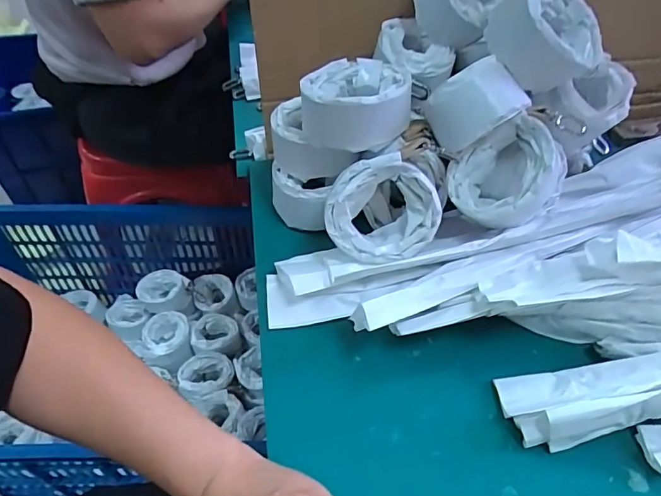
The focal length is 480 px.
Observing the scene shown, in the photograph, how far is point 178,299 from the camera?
107.3cm

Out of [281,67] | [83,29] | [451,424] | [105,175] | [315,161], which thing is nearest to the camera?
[451,424]

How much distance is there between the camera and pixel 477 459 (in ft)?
1.23

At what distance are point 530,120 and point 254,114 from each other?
1.252ft

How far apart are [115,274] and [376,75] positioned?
2.961ft

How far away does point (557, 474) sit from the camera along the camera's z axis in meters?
0.37

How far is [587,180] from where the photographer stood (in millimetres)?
550

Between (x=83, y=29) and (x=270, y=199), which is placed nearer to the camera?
(x=270, y=199)

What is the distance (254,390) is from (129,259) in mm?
423

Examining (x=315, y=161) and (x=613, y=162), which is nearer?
(x=315, y=161)

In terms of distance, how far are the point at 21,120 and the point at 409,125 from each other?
1.23 meters

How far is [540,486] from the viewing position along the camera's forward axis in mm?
361

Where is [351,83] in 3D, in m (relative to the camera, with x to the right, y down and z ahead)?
(0.020, -0.153, 0.451)

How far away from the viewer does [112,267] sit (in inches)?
43.92

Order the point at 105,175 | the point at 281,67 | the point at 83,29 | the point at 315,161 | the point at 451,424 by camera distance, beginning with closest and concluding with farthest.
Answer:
1. the point at 451,424
2. the point at 315,161
3. the point at 281,67
4. the point at 83,29
5. the point at 105,175

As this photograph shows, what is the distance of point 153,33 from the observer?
658 mm

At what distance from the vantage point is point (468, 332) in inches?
17.50

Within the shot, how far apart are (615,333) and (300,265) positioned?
0.938 ft

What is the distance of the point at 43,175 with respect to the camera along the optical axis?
142.8 centimetres

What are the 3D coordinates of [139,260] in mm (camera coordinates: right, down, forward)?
(-433, 28, 1098)

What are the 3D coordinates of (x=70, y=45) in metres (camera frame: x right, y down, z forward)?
(-0.427, -0.332, 0.793)

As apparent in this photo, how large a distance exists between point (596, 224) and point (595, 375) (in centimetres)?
16.3

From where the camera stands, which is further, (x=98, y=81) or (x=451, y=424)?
(x=98, y=81)
